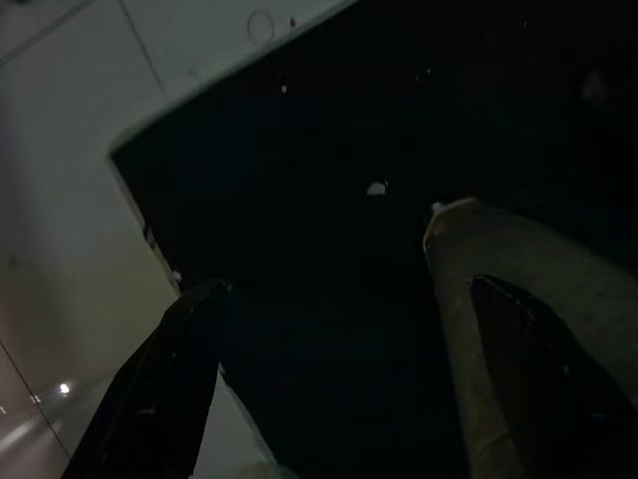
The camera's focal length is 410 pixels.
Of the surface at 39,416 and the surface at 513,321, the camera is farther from the surface at 39,416.
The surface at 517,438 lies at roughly 8.6 cm from the camera.
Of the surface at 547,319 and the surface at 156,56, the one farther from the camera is the surface at 156,56.
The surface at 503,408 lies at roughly 9.5 cm from the camera.
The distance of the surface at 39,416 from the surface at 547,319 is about 114.4 cm.
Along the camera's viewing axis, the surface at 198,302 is 9.1 cm out.
